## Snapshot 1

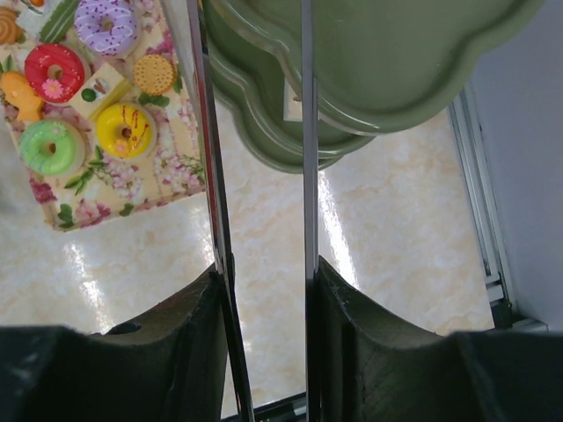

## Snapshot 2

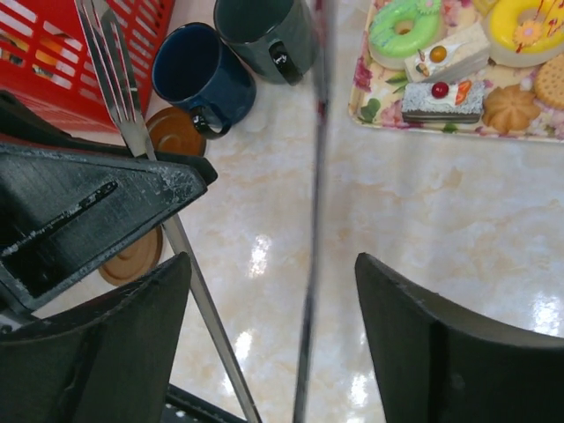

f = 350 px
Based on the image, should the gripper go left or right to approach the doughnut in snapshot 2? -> right
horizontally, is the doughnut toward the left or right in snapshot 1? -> left
